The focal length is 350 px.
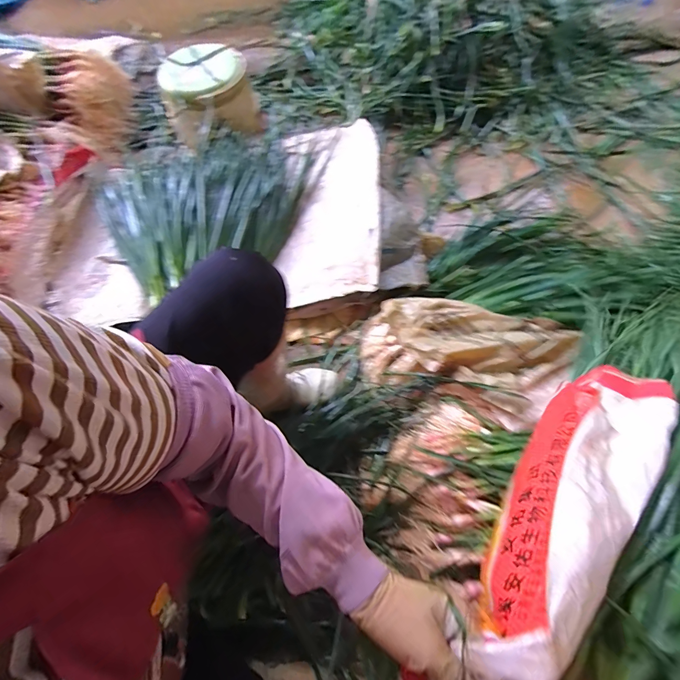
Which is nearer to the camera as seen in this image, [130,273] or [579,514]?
[579,514]

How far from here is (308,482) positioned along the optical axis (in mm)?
305

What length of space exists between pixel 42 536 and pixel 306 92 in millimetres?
1452

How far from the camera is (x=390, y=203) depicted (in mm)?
880

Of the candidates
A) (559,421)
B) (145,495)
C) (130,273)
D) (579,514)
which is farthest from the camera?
(130,273)

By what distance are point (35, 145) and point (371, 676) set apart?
144.1 cm

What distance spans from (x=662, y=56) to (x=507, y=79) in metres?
0.708

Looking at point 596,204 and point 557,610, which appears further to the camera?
point 596,204

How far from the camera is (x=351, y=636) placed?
609mm

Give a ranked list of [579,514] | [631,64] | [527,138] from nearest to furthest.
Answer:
1. [579,514]
2. [527,138]
3. [631,64]

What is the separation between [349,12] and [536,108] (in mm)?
739

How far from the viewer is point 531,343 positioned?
62.4 centimetres

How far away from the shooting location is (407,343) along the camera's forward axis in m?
0.695

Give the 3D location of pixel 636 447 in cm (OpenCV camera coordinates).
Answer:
(33.4, 12.1, 39.9)

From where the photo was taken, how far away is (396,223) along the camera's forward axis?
872mm

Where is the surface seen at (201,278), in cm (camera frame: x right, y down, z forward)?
(-14.9, -6.6, 38.2)

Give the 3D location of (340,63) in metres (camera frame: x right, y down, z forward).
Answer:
(0.001, -0.978, 1.252)

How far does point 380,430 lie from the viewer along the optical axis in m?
0.729

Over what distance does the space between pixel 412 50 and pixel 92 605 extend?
149.7cm

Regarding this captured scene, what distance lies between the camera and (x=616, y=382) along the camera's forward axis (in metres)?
0.485

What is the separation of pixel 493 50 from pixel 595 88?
1.401 ft

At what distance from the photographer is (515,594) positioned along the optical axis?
317 millimetres

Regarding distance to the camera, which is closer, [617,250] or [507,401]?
[507,401]
